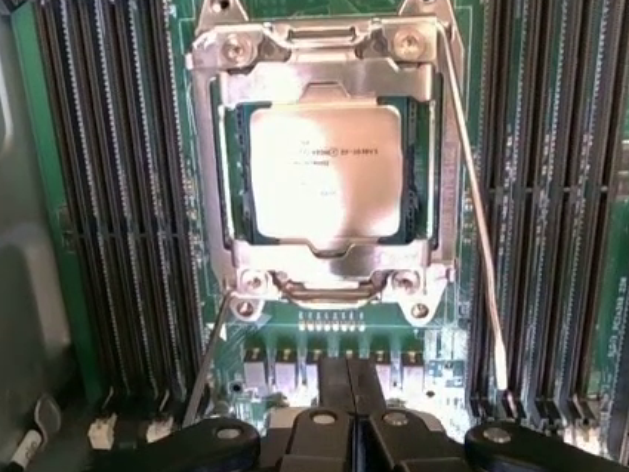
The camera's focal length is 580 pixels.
Seen from the camera, the cpu at column 329, row 169 lies at a depth of 17 centimetres.
Seen from the camera, the metal-framed socket at column 213, row 148 lies at a depth of 17 centimetres.
Seen from the camera, the point at column 614, row 429 lies at a depth of 20 centimetres.
Seen from the camera, the point at column 200, row 258 lies at a depth of 19 centimetres.
Seen from the camera, the point at column 613, row 280 lies at a depth of 18 centimetres.
